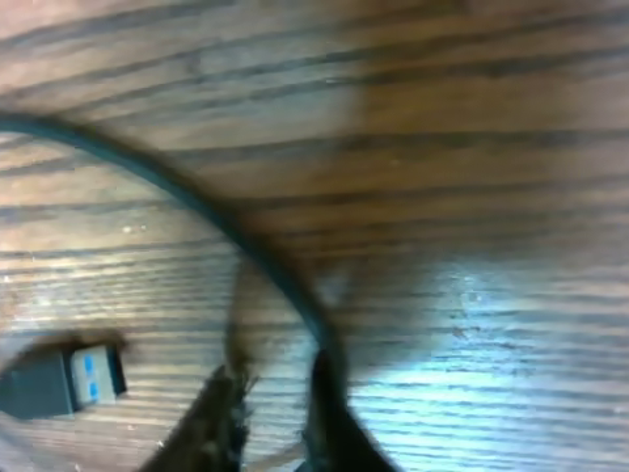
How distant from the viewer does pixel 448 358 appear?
3.41 inches

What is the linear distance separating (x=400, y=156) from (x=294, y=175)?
0.69 inches

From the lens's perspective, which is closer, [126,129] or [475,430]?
[126,129]

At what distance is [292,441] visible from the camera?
0.108 m

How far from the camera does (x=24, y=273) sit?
0.093 meters

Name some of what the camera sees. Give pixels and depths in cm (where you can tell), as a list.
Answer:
- cable (264, 258)
- USB plug (62, 376): 9.3 cm

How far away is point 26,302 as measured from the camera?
0.098 metres

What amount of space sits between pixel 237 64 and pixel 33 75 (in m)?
0.037

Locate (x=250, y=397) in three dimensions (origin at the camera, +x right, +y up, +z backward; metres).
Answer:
(-0.016, -0.039, -0.102)

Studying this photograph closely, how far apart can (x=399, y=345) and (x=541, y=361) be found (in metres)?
0.026

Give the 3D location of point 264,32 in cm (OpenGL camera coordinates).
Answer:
(-0.7, 3.0, -6.1)

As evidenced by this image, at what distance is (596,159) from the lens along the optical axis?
64mm

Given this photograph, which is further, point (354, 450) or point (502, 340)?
point (502, 340)

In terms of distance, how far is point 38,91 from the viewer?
0.231ft

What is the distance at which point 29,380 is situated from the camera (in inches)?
3.76

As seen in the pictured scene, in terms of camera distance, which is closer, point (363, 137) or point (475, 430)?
point (363, 137)

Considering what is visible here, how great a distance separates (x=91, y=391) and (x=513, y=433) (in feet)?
0.316

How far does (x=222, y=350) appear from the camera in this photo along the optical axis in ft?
0.314
